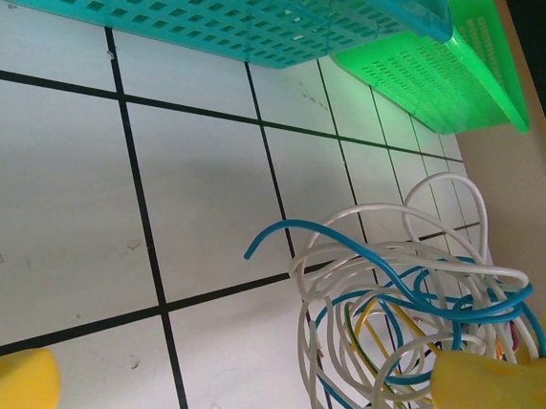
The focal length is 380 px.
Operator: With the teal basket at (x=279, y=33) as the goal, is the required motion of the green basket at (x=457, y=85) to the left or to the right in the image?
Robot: Left
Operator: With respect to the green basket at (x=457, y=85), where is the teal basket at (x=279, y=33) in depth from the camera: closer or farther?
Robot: Closer
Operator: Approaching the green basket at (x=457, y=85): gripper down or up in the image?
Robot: Up
